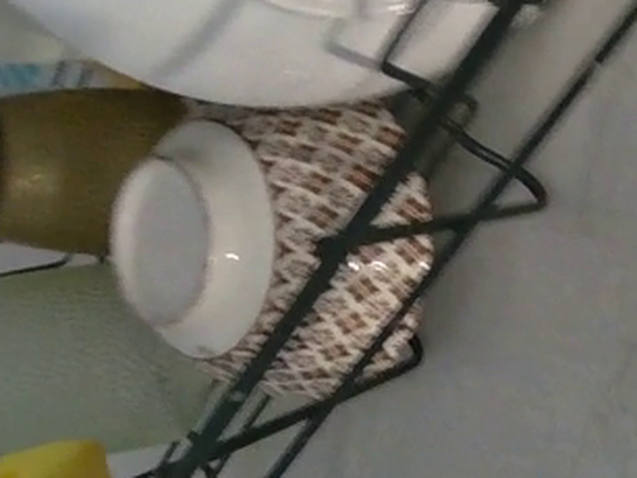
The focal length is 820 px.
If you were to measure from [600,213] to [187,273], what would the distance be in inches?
4.96

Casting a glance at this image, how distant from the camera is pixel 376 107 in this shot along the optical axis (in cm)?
26.8

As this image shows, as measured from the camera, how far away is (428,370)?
0.294 meters

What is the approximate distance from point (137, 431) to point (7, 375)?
0.059m

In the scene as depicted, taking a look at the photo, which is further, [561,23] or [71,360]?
[71,360]

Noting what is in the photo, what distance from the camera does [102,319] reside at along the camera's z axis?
0.320 metres

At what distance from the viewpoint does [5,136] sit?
1.003 feet

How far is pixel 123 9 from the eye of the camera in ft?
0.640

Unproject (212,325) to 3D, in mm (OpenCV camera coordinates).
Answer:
(-31, 25, 252)

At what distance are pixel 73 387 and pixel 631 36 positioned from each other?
22.8 cm

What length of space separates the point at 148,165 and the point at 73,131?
0.228ft

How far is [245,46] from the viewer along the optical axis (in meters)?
0.210

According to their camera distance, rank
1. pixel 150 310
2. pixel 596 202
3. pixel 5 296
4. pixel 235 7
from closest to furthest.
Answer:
pixel 235 7, pixel 596 202, pixel 150 310, pixel 5 296

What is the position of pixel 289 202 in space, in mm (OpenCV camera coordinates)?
(-8, -11, 243)

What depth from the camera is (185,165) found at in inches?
9.89

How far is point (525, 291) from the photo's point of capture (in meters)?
0.262

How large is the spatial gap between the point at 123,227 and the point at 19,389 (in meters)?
0.073

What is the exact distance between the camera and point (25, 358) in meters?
0.302

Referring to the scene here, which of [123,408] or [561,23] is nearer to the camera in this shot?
[561,23]

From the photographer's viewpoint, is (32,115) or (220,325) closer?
(220,325)

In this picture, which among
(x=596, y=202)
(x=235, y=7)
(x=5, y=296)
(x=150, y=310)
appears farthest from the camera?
(x=5, y=296)

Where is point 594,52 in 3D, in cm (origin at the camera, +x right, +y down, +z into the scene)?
(8.5, -5.7, 24.1)

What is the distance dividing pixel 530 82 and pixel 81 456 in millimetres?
206
